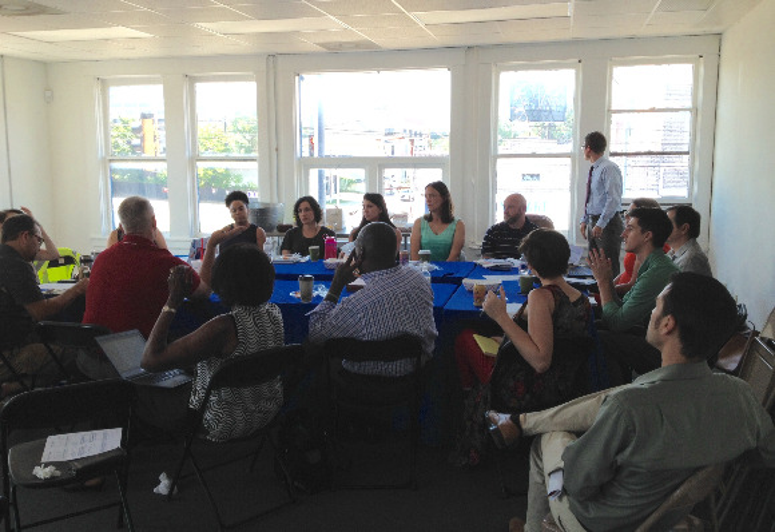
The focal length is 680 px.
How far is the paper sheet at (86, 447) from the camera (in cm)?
248.8
